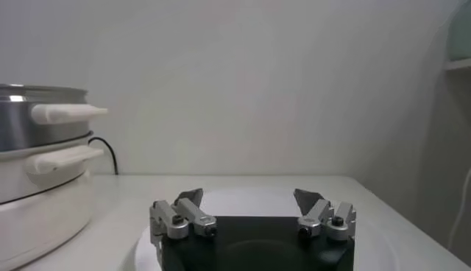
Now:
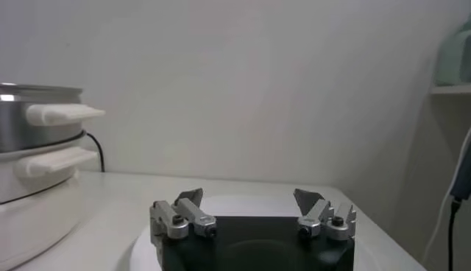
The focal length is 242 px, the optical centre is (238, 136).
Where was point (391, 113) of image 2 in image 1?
[402, 95]
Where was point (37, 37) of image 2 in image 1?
[48, 50]
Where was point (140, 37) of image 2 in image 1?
[143, 40]
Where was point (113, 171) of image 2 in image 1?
[126, 173]
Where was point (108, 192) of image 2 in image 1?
[120, 192]
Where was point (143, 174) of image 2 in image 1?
[155, 175]
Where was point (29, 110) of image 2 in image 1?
[34, 109]
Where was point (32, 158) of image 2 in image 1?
[41, 155]
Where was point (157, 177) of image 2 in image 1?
[168, 177]
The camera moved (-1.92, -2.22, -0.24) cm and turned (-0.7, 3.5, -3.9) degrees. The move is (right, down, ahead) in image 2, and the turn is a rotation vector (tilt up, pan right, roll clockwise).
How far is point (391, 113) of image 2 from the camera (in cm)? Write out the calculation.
Match in image 1: (402, 95)
Lens distortion: small
Corrected for the turn = (402, 95) rotated by (0.7, -3.5, 3.9) degrees = (384, 104)
Disparity in y = 104 - 113 = -9 px, too small to triangulate
Estimated depth ≈ 61.3 cm
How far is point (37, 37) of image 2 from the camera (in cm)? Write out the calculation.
Match in image 1: (48, 50)
Lens distortion: small
Corrected for the turn = (48, 50) rotated by (0.7, -3.5, 3.9) degrees = (29, 28)
Disparity in y = 28 - 37 = -9 px, too small to triangulate
Estimated depth ≈ 60.1 cm
